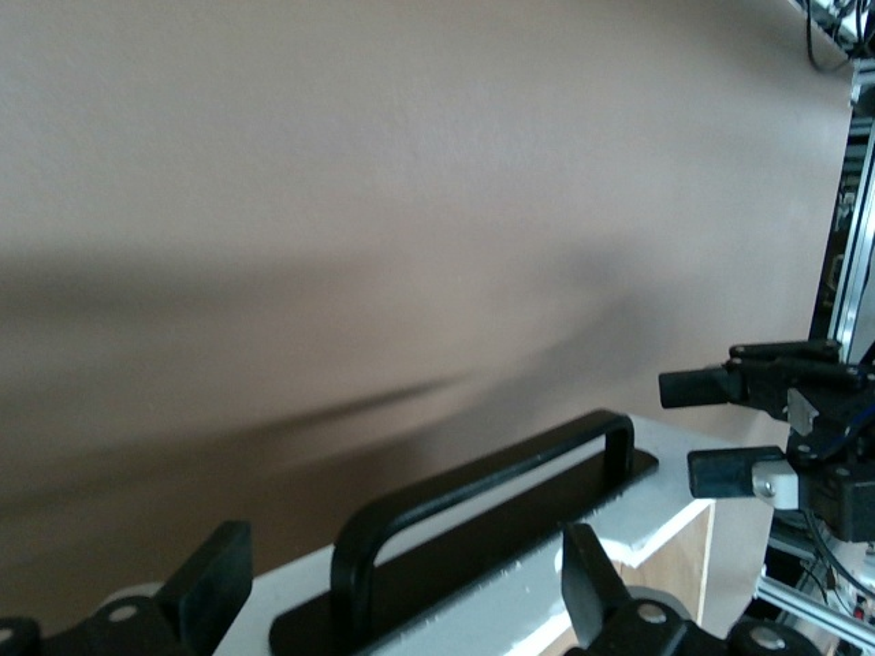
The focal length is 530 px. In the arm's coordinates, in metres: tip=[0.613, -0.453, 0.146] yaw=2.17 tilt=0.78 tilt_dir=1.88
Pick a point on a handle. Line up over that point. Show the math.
Handle: at (402, 509)
Spot straight below the gripper: (389, 520)
Gap right in the image ~ 0.007 m
Gap up in the image ~ 0.000 m
Image right, in the arm's axes = (cos(yaw), sin(yaw)) = (cos(2.17), sin(2.17)) = (-0.564, 0.826)
Image up, in the arm's axes = (-sin(yaw), cos(yaw)) = (-0.826, -0.564)
Move = gap right * image right + gap up * image up = 0.007 * (-0.564, 0.826) + 0.000 * (-0.826, -0.564) = (-0.004, 0.006) m
New position = tip + move = (0.613, -0.453) + (-0.004, 0.006) = (0.609, -0.447) m
Distance to move = sqrt((-0.004)**2 + 0.006**2) = 0.007 m
Lined up to begin with (within 0.02 m)? 0.007 < 0.02, so yes
